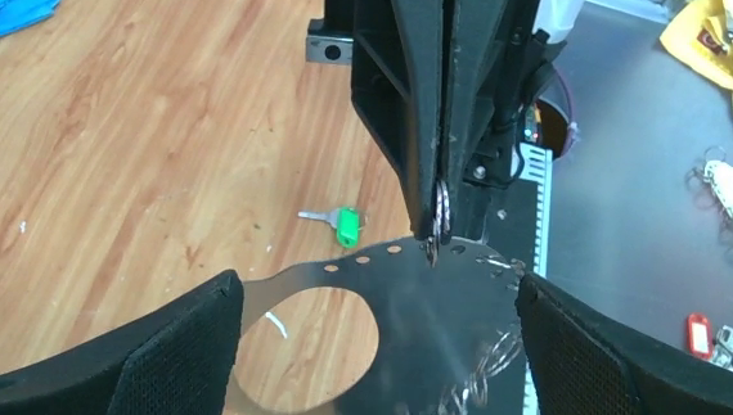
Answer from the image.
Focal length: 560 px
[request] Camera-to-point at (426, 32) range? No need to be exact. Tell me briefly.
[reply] The camera is 14 centimeters from the point at (426, 32).
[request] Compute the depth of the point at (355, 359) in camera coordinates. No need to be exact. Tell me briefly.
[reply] The point at (355, 359) sits about 49 centimeters away.
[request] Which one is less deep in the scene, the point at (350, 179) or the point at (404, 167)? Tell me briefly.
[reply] Looks like the point at (404, 167).
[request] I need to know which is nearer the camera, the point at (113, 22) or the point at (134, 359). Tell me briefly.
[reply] That would be the point at (134, 359).
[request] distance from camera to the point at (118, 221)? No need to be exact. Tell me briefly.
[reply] 52 centimeters, roughly.
